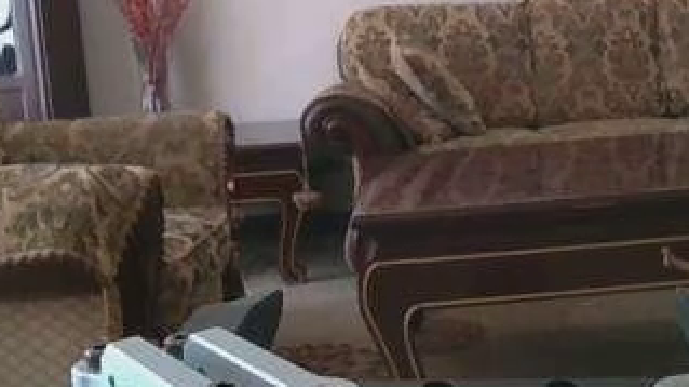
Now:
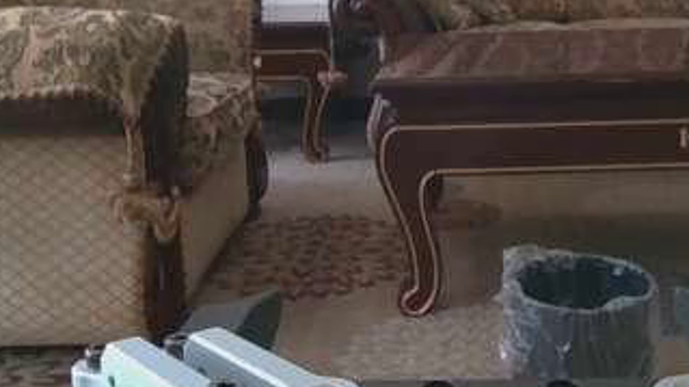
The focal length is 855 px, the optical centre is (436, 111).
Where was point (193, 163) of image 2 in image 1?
[170, 310]
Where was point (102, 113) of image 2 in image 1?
[78, 274]
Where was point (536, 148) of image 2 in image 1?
[519, 275]
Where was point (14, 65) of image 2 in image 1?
out of view
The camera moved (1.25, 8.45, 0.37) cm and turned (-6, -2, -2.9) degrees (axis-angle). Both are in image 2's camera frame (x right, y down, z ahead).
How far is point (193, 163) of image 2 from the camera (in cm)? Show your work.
In image 1: (170, 310)
Lens distortion: small
Corrected for the turn = (170, 310) rotated by (6, 2, 2.9) degrees = (200, 204)
Disparity in y = 204 - 163 = 41 px
Pixels from centre = 204 - 111 = 93 px
Depth = (focal length * move down - pixels from centre * move ahead) / disparity = (855 * 8.45 - 93 * 0.37) / 41 = (7224.75 - 34.41) / 41 = 7190.34 / 41 = 175.4 cm
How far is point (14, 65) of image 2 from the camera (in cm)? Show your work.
In image 1: out of view, so can't triangulate
Depth: about 132.4 cm
